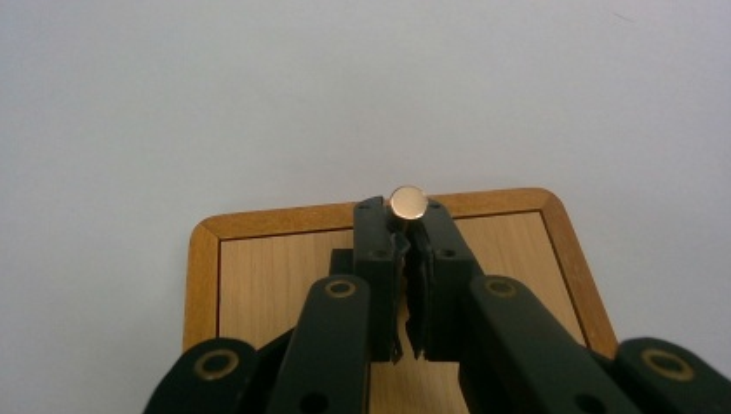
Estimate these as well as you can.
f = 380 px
How far do you reckon the board @ x=267, y=277 is from pixel x=155, y=87? Use centimeters.

About 11.7 cm

How far is pixel x=676, y=277 located from pixel x=253, y=46? Use centimeters.

About 20.2 cm

How much distance separates the camera from the board @ x=267, y=277? Use centimeters.

About 9.3 cm

Could you estimate how far pixel x=301, y=204 is from the camera? Use centimeters.

About 14.5 cm

